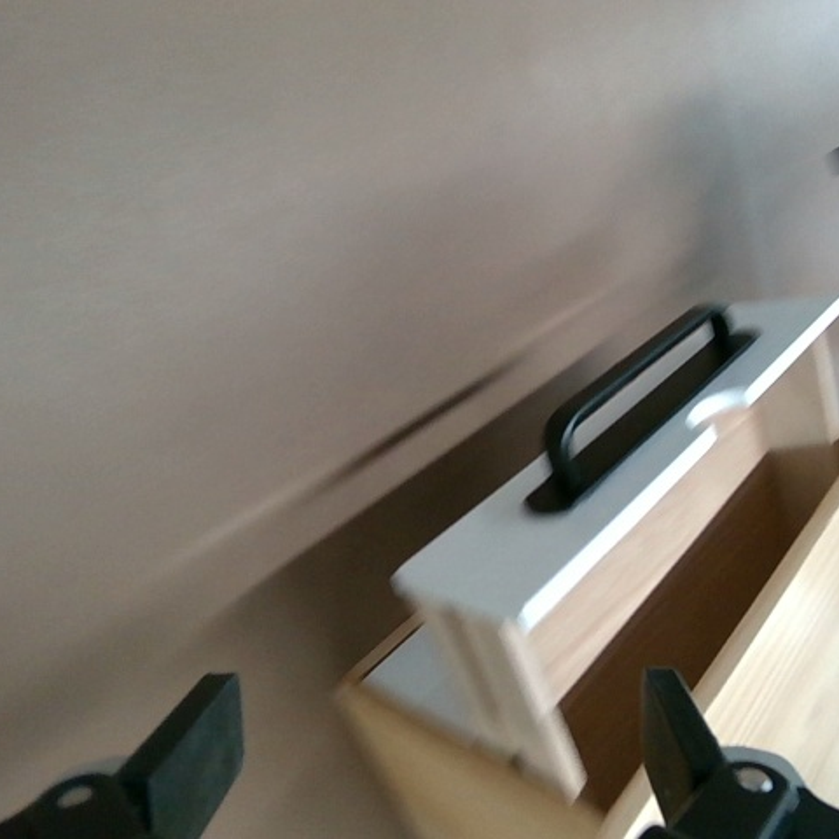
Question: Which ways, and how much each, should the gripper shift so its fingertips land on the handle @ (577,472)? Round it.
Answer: right by 5 cm; up by 3 cm; forward by 15 cm

